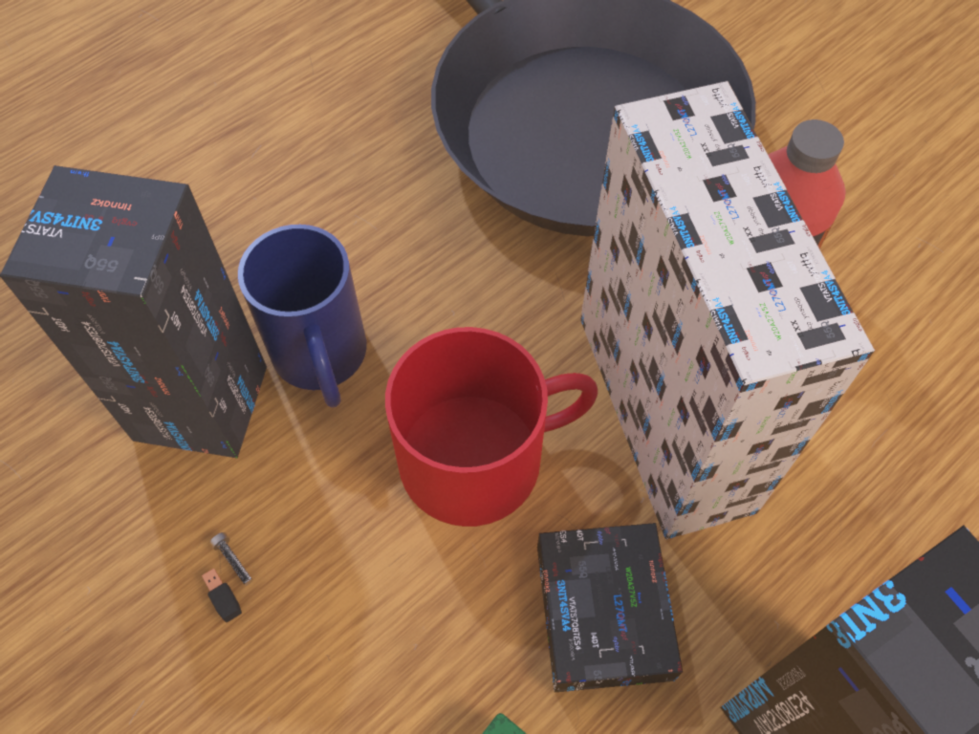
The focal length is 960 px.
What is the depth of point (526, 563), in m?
0.59
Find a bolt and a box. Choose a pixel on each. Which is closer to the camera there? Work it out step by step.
Bolt: at (230, 556), depth ≈ 58.3 cm
Box: at (710, 310), depth ≈ 42.8 cm
Depths: 42.8 < 58.3
Closer to the camera: box
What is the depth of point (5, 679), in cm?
55.6
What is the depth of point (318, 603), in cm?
57.7
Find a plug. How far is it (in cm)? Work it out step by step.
Location: (222, 596)
Edges: (207, 571), (233, 617)
Span in pixels = √((233 − 207)² + (617 − 571)²) = 53 px
True span ≈ 3.3 cm
Distance from the camera = focal length × true span / span in pixels = 960 × 3.3 / 53 = 59.8 cm
